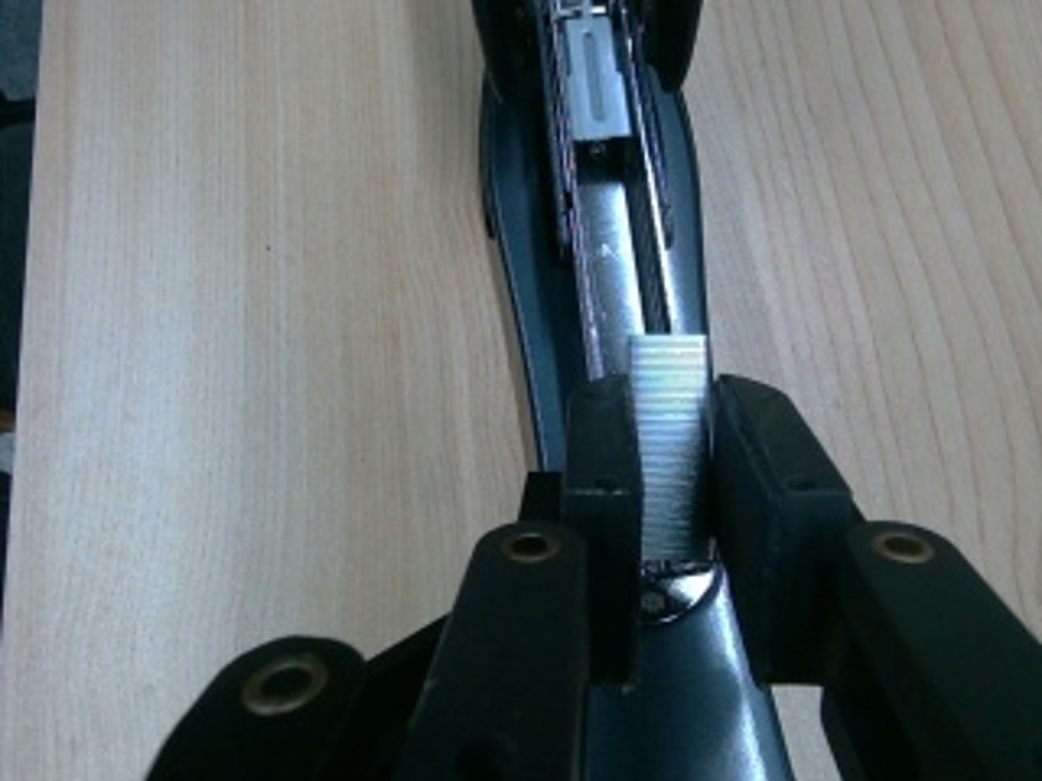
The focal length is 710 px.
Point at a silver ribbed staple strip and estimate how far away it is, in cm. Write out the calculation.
Pixel: (665, 356)
Opposite edges: (669, 336), (669, 558)
Span in the image = 558 - 336 = 222 px
Actual span ≈ 3.3 cm
Depth = focal length * actual span / span in the image = 710 * 3.3 / 222 = 10.6 cm
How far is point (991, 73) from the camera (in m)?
0.197
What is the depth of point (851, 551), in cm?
7.0
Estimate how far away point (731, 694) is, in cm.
13.7
